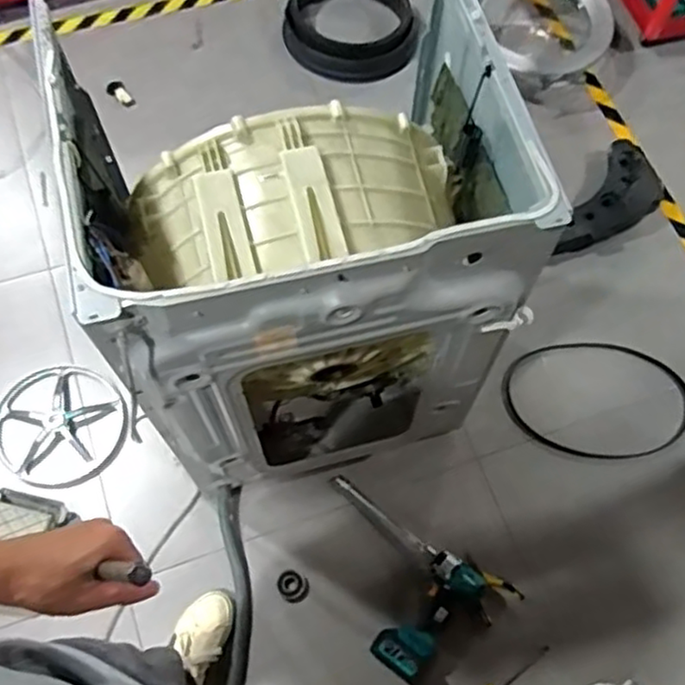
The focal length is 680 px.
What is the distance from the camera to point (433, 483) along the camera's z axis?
4.708 feet

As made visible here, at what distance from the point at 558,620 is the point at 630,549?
0.720ft

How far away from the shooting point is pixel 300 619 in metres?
1.330

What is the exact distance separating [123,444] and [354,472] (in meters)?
0.491

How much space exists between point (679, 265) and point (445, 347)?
0.994 m

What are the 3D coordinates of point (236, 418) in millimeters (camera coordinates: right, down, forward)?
(-160, 121, 1055)

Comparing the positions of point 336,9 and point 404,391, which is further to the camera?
point 336,9

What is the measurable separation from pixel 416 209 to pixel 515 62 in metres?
1.119

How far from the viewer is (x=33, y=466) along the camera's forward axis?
1465 mm

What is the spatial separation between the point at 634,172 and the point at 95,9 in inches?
61.28

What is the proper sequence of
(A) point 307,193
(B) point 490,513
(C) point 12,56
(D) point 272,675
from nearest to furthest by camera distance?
1. (A) point 307,193
2. (D) point 272,675
3. (B) point 490,513
4. (C) point 12,56

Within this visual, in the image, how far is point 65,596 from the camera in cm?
47.7

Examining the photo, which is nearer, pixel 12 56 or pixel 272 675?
pixel 272 675

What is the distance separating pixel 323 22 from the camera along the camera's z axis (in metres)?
1.999

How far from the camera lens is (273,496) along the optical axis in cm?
142.7

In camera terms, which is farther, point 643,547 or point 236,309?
point 643,547

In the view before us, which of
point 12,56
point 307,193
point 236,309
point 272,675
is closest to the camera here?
point 236,309

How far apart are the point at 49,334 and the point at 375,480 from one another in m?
0.812

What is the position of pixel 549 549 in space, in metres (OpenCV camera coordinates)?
(0.446, 0.446, 1.399)

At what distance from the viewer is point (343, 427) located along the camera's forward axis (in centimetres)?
153.1

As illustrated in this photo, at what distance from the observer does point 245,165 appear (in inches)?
36.89

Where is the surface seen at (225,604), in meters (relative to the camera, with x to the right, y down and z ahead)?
(-0.229, 0.522, 1.324)

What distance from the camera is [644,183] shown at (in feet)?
5.758
